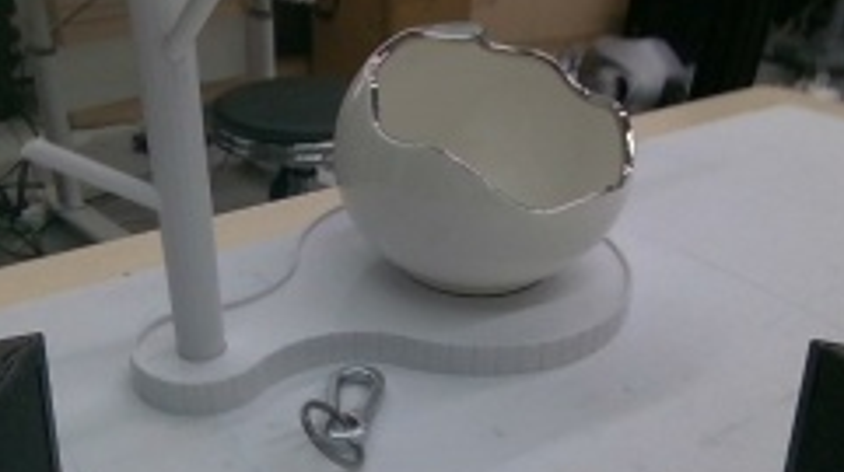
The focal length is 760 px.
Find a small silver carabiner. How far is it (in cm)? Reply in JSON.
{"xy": [341, 414], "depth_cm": 29.6}
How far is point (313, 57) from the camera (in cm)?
255.3
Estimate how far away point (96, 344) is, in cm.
33.9
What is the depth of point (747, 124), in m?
0.636
